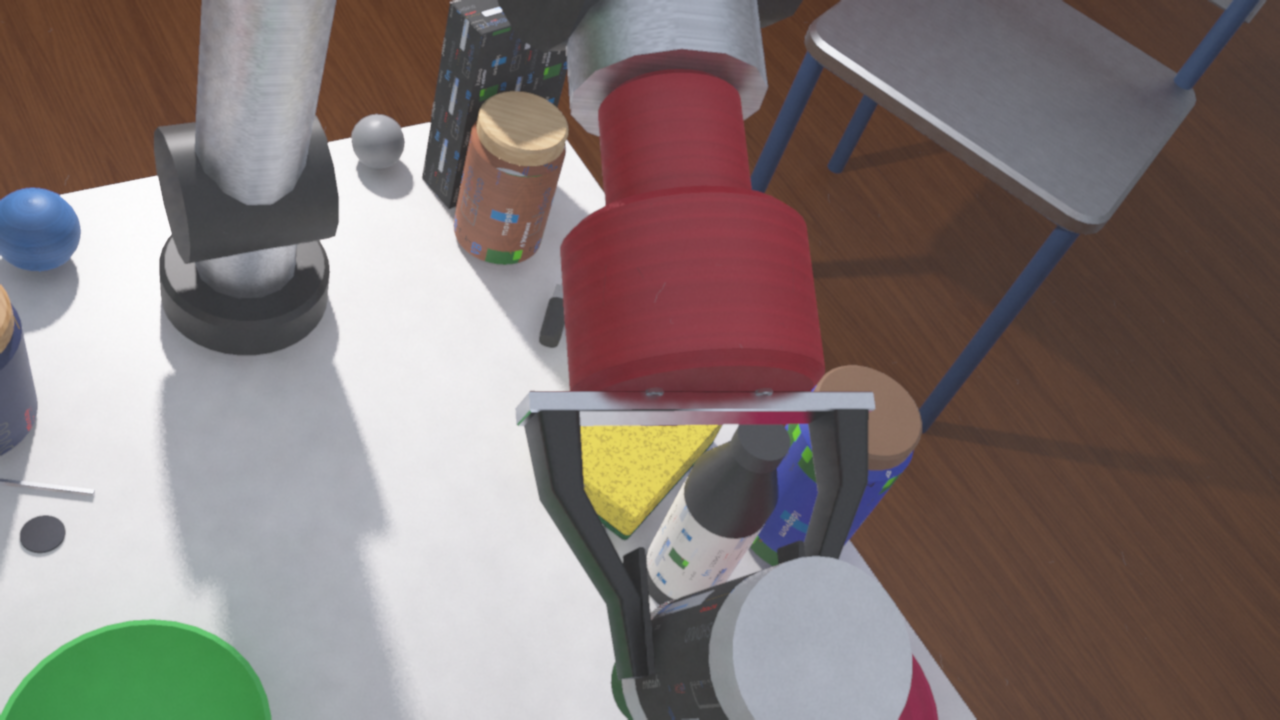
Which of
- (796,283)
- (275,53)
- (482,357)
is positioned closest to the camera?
(796,283)

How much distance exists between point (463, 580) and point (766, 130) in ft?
4.985

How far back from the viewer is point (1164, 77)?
1.672 m

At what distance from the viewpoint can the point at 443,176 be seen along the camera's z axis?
902 millimetres

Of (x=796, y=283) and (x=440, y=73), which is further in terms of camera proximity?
(x=440, y=73)

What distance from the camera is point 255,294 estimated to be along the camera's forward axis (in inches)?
30.57

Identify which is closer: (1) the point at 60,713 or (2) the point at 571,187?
(1) the point at 60,713

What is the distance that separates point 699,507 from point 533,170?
10.84 inches

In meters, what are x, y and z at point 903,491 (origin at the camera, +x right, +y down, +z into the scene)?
(0.370, 0.185, 1.708)

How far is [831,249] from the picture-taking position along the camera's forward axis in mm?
1976

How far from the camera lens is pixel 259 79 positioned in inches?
23.93

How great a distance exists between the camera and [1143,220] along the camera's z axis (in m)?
2.243

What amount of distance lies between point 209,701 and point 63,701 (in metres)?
0.070

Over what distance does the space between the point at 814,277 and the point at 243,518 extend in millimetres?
1327

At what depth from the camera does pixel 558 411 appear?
0.334 meters

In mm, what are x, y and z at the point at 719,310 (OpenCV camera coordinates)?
(21, -13, 328)

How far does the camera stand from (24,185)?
163.9 centimetres
